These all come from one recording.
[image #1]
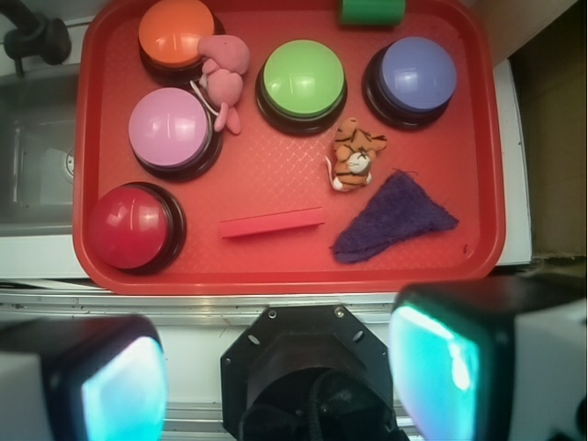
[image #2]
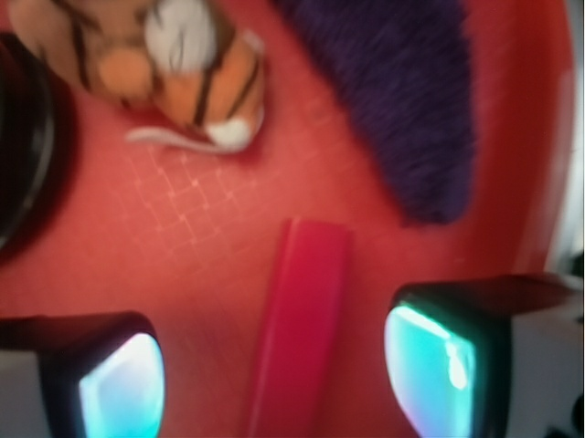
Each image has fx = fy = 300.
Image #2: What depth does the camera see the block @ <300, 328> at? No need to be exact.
68 millimeters
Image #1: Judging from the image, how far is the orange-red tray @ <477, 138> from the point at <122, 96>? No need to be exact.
359 millimeters
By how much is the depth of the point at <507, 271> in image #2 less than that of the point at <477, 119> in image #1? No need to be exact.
213 millimeters
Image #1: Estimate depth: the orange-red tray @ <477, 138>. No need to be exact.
298 millimeters
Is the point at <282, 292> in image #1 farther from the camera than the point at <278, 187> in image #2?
yes
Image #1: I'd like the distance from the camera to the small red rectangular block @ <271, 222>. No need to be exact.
262 millimeters
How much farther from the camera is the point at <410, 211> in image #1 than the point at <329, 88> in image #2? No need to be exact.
175 millimeters
